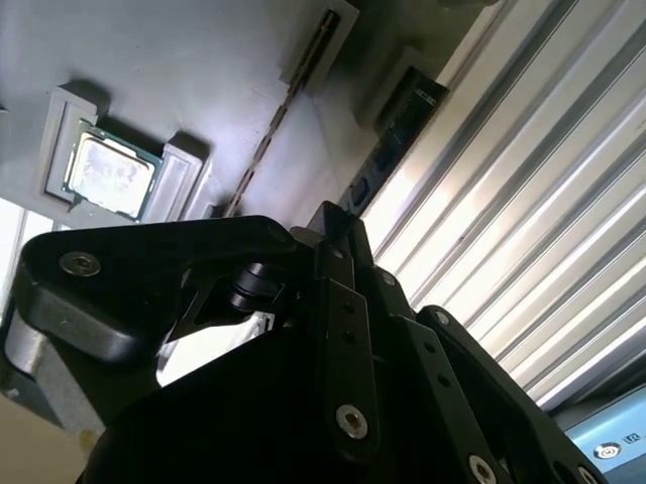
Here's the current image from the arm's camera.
How far from the spot at pixel x=284, y=264 is the spot at pixel x=625, y=407 in inches? Round it. Number only.
11
Work out how far the spot at pixel x=96, y=177 is from the camera's viewpoint. Answer in inches. Round it. Number only.
7
Find the distance between the spot at pixel x=272, y=341 and the camera. Answer in inches. Round it. Number only.
3
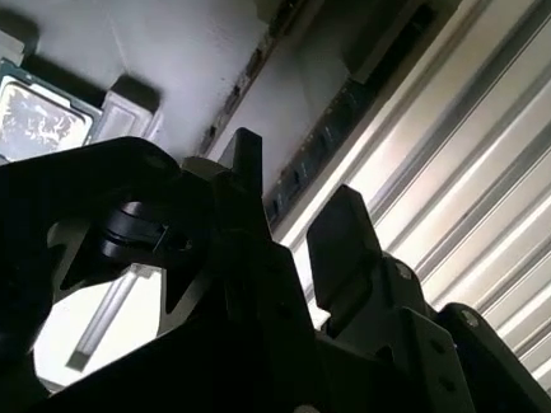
How far from the spot at pixel x=124, y=234 is the spot at pixel x=66, y=121 in inches? Round it. Number only.
4
Work out how far the spot at pixel x=66, y=121 is from the camera's viewpoint. Answer in inches. Round it. Number only.
7
Find the distance between the spot at pixel x=50, y=207 and the camera. Answer in inches. Round it. Number only.
3
